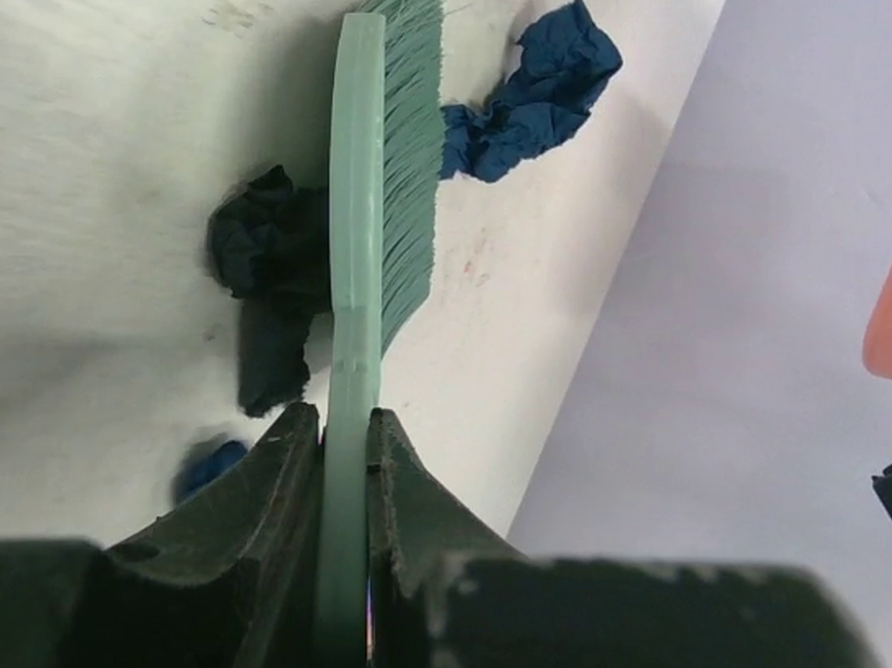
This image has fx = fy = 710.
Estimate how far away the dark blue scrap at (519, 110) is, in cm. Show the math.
Actual size ≈ 7.6 cm
Endpoints: (454, 174), (602, 31)
Size in the image = √((602 - 454)² + (174 - 31)²) = 206 px
Depth = focal length × actual size / size in the image = 710 × 7.6 / 206 = 26.2 cm
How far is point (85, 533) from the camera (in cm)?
18.3
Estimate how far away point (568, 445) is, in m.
0.594
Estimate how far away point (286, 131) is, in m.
0.187
